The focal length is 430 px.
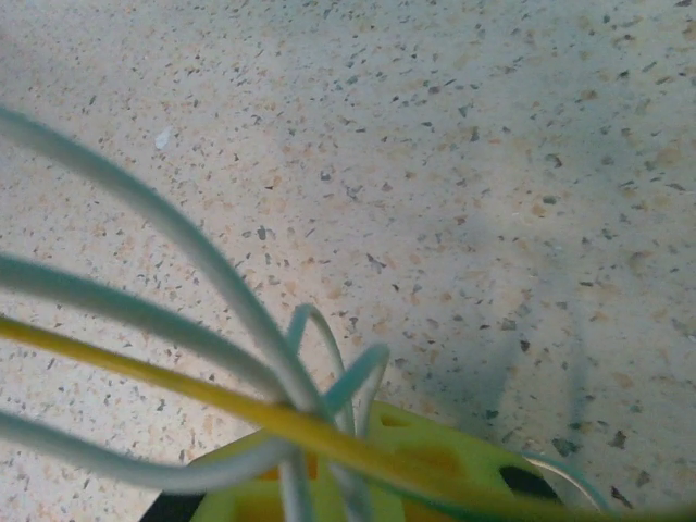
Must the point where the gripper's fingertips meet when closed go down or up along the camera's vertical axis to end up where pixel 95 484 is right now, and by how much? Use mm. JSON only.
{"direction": "down", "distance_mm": 32}

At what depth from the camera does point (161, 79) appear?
18.3 centimetres

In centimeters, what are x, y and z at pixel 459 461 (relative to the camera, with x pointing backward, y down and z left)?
(-6.8, 3.1, -1.8)

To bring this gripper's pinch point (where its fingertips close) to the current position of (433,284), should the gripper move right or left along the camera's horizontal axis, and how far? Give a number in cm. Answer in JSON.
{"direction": "right", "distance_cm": 1.9}

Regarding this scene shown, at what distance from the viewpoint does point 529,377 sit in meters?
0.09

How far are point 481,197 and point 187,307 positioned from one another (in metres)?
0.10

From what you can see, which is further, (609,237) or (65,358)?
(65,358)

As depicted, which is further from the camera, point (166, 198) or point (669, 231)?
point (166, 198)

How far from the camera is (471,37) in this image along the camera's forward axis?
12.4 centimetres

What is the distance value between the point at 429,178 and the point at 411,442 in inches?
2.73

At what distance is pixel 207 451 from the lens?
117mm

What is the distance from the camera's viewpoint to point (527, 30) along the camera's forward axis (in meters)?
0.12

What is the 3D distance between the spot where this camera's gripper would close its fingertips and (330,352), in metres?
0.02

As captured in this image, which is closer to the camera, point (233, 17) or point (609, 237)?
point (609, 237)

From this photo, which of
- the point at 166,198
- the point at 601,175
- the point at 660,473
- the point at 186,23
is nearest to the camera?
the point at 660,473

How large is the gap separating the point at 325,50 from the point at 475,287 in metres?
0.10

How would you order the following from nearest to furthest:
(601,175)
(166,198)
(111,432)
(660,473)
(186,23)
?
(660,473) < (601,175) < (111,432) < (166,198) < (186,23)

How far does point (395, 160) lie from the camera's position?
122 millimetres

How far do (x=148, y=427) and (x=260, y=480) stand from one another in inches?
3.22

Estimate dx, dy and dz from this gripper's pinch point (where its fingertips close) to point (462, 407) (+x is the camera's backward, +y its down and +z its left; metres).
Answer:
(-0.001, -0.003, -0.024)

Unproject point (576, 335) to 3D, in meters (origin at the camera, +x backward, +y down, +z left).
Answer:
(-0.090, 0.015, -0.048)

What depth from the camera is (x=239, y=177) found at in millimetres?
145

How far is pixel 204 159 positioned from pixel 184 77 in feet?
0.16

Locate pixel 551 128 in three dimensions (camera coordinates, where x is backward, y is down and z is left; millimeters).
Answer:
(-106, -34, -51)

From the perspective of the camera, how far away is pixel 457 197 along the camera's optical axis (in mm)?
110

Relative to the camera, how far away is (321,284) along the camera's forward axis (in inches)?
4.68
